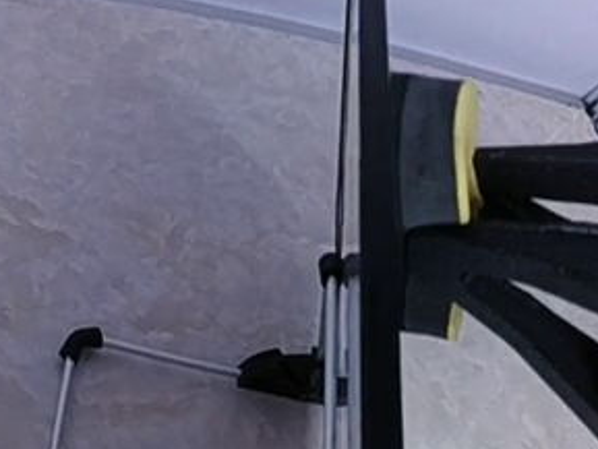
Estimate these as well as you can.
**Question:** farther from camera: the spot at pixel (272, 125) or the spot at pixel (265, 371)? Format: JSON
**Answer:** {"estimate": "spot at pixel (272, 125)"}

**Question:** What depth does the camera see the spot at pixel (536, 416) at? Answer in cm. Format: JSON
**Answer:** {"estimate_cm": 51.6}

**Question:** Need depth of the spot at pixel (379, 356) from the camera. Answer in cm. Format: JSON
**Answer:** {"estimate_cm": 10.4}

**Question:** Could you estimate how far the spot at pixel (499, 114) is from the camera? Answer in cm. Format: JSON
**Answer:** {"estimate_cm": 73.5}

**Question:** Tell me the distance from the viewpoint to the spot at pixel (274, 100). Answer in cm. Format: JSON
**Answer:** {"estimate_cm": 56.8}

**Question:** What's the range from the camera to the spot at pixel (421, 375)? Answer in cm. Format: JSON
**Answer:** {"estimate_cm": 48.4}

